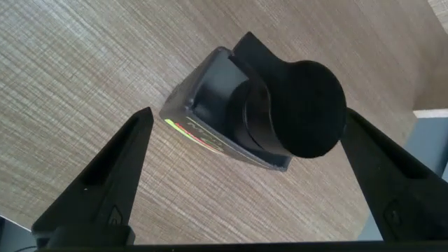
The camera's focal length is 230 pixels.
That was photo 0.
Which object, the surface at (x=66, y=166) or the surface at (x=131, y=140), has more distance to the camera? the surface at (x=66, y=166)
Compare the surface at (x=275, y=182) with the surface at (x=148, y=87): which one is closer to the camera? the surface at (x=148, y=87)
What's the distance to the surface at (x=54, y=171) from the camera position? roughly 15.5 centimeters
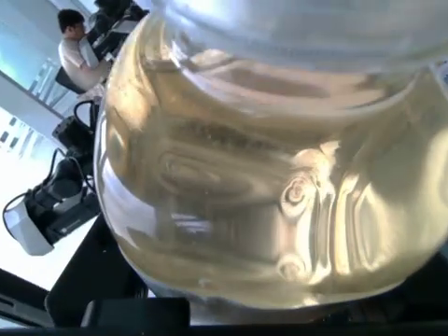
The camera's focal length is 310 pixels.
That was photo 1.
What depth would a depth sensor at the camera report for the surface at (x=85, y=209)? roughly 66.6 centimeters
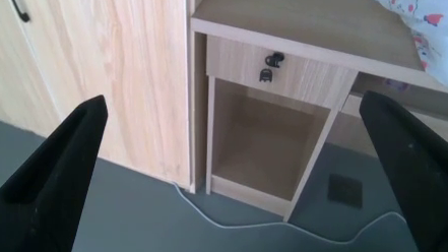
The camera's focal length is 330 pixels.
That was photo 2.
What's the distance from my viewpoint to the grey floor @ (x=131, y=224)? roughly 101.9 centimeters
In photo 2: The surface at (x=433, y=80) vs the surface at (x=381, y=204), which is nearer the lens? the surface at (x=433, y=80)
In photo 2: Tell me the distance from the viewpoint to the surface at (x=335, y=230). roughly 107.8 centimeters
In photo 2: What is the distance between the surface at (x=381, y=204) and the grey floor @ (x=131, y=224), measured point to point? roughly 80.7 centimeters
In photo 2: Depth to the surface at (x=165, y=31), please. roughly 64.1 centimeters
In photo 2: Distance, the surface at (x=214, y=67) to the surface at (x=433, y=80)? roughly 37.8 centimeters
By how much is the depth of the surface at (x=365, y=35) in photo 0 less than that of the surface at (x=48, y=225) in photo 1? 43.1 centimeters
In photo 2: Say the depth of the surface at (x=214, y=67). roughly 68.6 centimeters
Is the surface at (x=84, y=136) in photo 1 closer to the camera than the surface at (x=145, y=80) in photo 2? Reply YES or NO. YES
